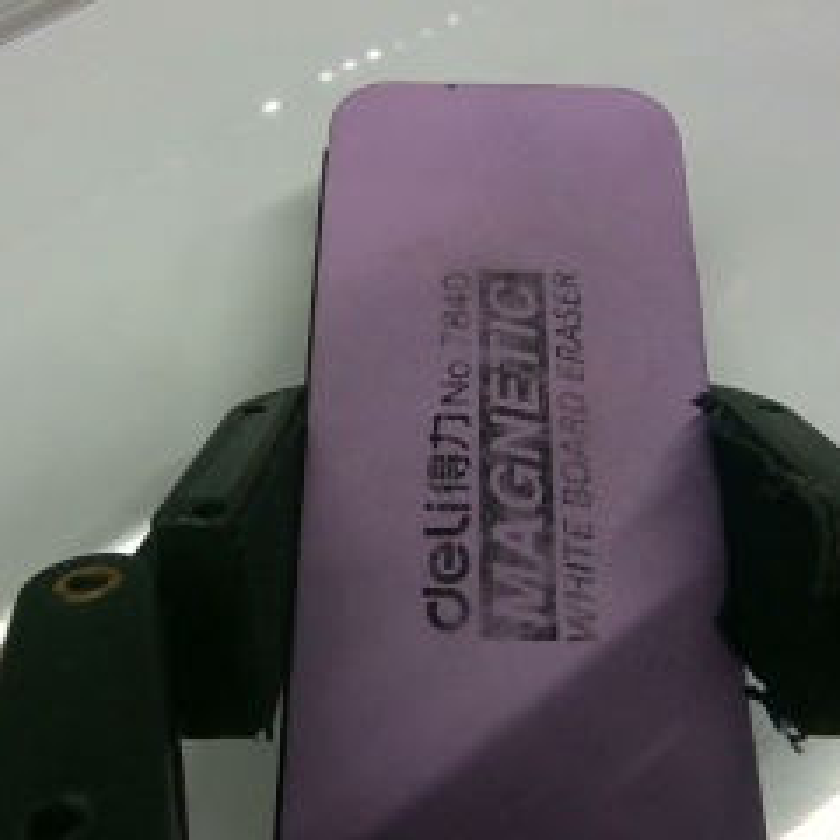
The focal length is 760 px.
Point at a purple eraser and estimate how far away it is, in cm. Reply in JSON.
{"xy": [516, 708], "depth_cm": 7.6}
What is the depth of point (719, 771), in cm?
7.5
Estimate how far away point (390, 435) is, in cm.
8.5
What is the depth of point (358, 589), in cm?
7.9
